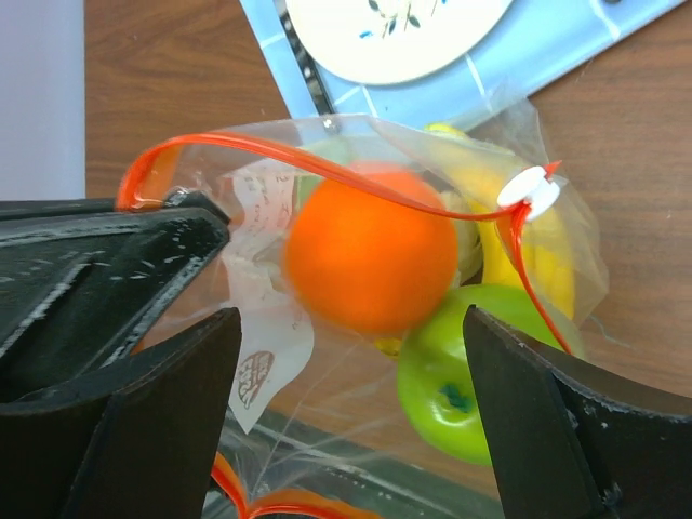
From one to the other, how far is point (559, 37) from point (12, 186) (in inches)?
23.31

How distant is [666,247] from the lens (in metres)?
0.267

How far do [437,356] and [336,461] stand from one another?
261 millimetres

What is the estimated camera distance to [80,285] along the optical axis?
0.368 feet

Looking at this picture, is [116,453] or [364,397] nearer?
[116,453]

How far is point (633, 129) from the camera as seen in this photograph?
0.880 feet

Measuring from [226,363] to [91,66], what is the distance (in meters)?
0.561

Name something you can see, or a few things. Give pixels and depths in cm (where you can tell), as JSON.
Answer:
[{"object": "white slider", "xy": [526, 189]}, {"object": "green apple", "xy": [436, 373], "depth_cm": 19.6}, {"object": "strip", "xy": [324, 167]}, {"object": "orange", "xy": [371, 247]}]

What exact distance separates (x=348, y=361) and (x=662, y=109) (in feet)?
0.976

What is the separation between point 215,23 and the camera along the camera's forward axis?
0.421 m

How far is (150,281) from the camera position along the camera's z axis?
11.9 centimetres

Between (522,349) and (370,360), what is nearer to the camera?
(522,349)

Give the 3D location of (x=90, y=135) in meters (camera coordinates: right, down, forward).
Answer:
(-0.338, -0.167, 0.538)

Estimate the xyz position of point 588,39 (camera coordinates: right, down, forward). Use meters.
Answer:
(0.148, -0.144, 0.266)

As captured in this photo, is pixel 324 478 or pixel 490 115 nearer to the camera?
pixel 490 115

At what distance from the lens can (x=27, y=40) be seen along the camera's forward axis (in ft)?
1.626

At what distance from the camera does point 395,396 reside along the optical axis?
0.370 meters

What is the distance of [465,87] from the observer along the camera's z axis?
31.0 cm
